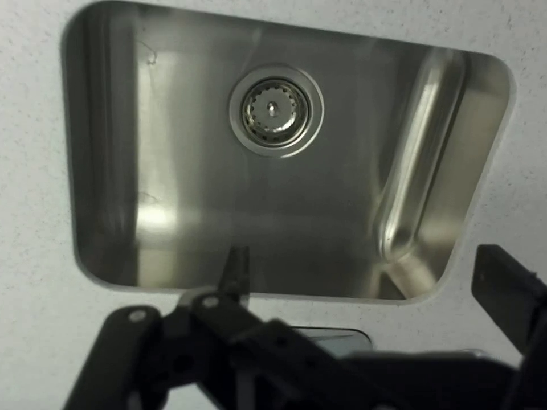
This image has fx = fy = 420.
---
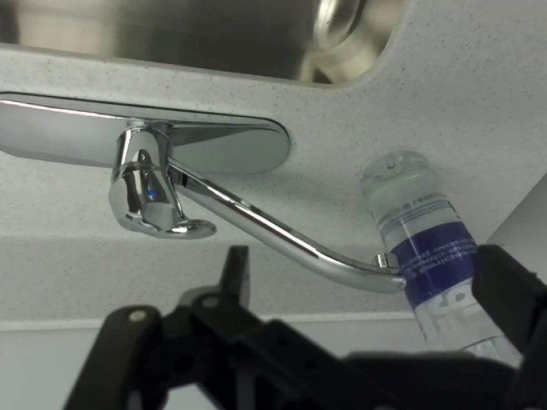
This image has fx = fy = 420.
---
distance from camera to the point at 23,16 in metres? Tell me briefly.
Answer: Roughly 0.393m.
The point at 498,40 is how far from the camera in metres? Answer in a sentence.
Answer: It's about 0.349m away.
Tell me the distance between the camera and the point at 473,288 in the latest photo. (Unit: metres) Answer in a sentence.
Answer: That's 0.161m.
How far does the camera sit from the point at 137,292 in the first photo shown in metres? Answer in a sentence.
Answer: The depth is 0.424m.
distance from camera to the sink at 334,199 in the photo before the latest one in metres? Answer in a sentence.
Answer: It's 0.573m away.
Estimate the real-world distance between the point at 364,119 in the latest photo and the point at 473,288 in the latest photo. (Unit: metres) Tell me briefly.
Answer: Around 0.252m.
